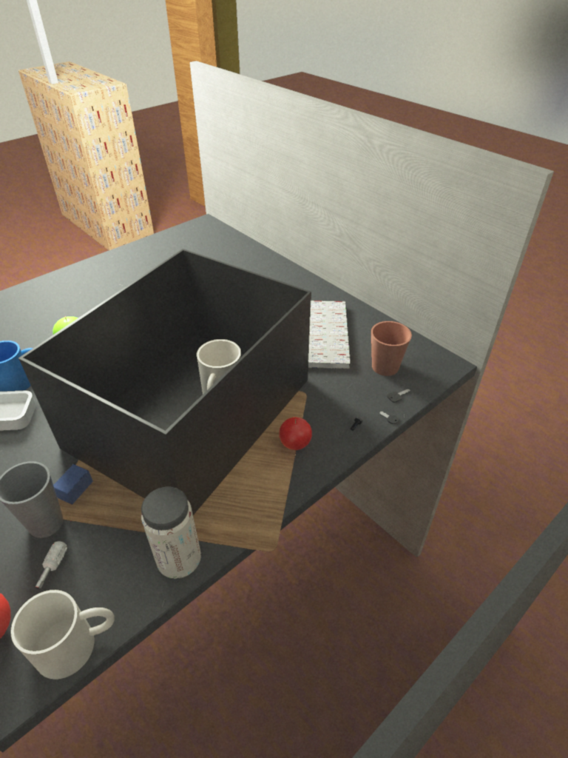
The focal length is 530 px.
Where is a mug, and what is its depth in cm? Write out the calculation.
Position in the image: (51, 627)
Opposite edges: (23, 605), (91, 653)
Apparent span = sqrt((91 - 23)^2 + (653 - 605)^2) = 83 px
Physical span: about 11.1 cm
Depth = focal length * physical span / apparent span = 530 * 11.1 / 83 = 70.9 cm
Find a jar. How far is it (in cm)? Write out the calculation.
Position in the image: (171, 531)
Opposite edges: (149, 539), (193, 525)
Apparent span = sqrt((193 - 149)^2 + (539 - 525)^2) = 46 px
Physical span: about 6.2 cm
Depth = focal length * physical span / apparent span = 530 * 6.2 / 46 = 71.4 cm
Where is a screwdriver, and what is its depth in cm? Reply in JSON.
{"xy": [52, 561], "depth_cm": 78.7}
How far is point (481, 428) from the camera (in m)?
2.091
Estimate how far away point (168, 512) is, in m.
0.702
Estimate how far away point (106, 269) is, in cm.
143.1
